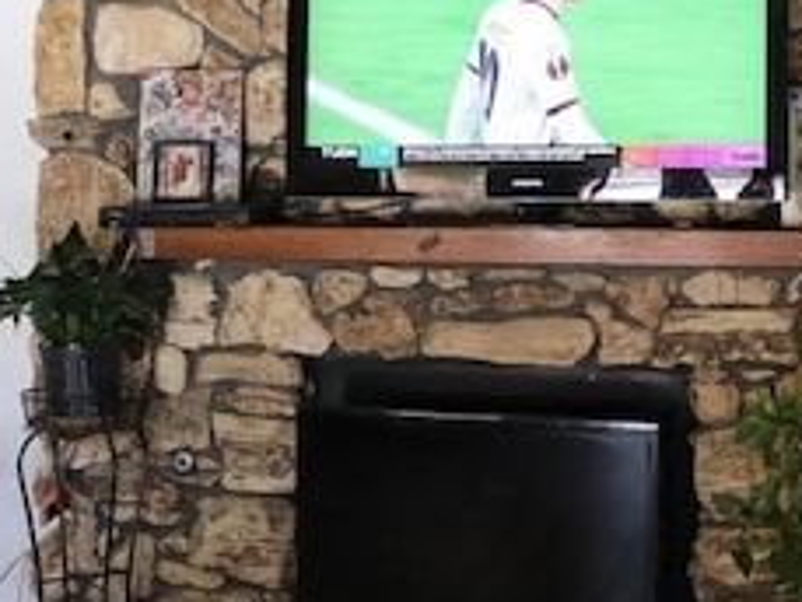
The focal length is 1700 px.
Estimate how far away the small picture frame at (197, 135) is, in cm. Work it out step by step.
Edges: (190, 67), (190, 203)
Physical span ≈ 33.4 cm
Span in the image = 203 − 67 = 136 px
Depth = focal length × physical span / span in the image = 1700 × 33.4 / 136 = 417.5 cm
